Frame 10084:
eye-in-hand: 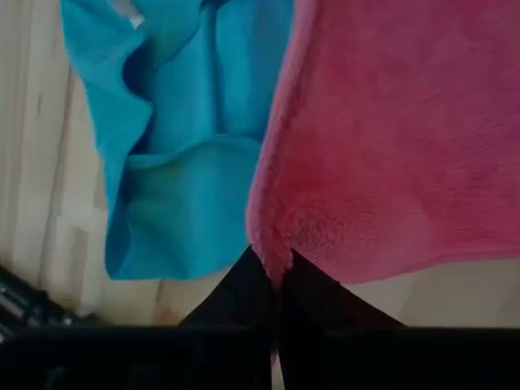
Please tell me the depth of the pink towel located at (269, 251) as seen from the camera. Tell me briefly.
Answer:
The camera is 94mm from the pink towel located at (269, 251).
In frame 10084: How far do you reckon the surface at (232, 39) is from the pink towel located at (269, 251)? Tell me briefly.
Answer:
Best guess: 167mm.
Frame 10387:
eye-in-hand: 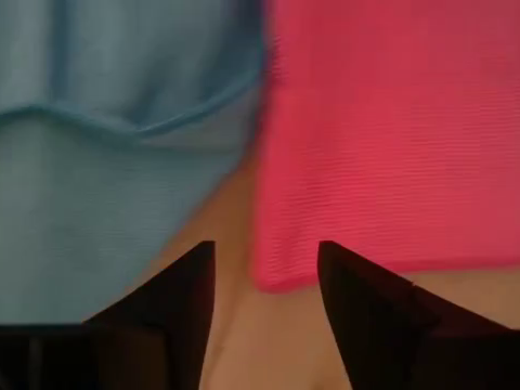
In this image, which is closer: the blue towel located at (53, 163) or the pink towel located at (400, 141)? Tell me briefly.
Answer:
The blue towel sits closer.
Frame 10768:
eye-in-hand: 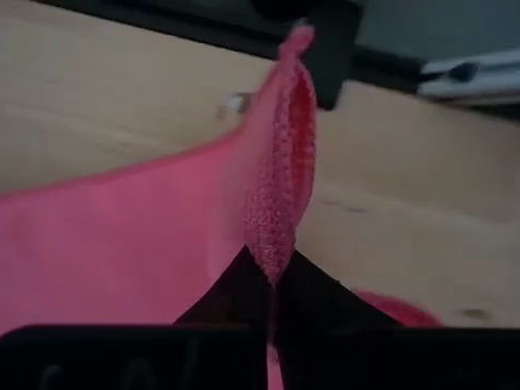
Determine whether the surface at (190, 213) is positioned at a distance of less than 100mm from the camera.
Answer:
no
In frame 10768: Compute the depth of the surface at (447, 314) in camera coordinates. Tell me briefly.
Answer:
186mm or so.
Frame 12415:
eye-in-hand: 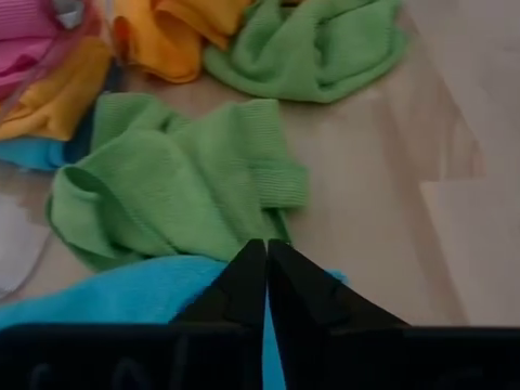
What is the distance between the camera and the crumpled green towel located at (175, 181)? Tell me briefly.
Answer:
185mm or so.
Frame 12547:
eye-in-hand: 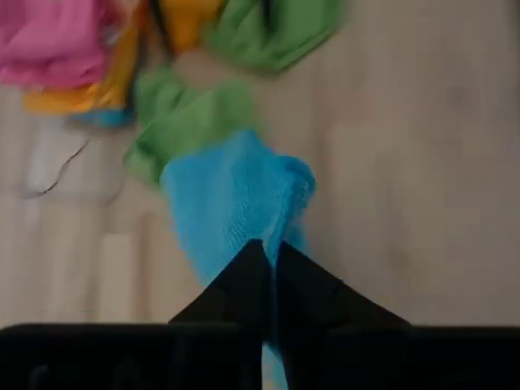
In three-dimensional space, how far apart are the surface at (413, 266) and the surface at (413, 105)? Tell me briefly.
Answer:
Best guess: 165mm.
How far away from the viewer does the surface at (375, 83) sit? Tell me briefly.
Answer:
Its depth is about 387mm.
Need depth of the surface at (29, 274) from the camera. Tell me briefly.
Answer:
I'd say 419mm.
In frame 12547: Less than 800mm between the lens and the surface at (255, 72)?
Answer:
yes
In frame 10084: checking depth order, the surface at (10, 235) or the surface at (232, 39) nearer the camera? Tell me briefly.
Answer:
I'd say the surface at (232, 39).
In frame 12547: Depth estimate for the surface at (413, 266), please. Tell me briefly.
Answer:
342mm from the camera.
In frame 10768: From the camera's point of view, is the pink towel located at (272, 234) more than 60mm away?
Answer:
yes
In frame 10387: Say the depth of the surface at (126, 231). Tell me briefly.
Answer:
143mm.
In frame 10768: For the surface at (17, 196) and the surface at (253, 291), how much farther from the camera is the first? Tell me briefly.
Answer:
Depth difference is 99mm.
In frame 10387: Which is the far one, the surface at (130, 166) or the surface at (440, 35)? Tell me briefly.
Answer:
It's the surface at (440, 35).
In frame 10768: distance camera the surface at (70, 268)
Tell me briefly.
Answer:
The surface at (70, 268) sits about 169mm away.
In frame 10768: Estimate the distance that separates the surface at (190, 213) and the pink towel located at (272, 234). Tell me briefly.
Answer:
Roughly 92mm.
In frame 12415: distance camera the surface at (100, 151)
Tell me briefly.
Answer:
Somewhere near 190mm.
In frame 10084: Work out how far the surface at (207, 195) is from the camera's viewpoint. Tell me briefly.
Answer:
Depth: 253mm.
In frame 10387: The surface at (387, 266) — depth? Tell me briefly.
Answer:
168mm.
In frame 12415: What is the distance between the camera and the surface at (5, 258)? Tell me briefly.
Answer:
Depth: 222mm.
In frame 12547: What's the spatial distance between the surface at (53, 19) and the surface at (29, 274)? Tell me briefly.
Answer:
Around 302mm, point to point.
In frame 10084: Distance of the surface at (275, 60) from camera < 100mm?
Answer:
no
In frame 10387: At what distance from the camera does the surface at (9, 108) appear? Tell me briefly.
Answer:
That's 128mm.
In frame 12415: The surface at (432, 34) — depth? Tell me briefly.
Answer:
Close to 313mm.
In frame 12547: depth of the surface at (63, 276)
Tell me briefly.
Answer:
410mm.
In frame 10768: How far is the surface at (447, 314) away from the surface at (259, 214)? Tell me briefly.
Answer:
approx 142mm
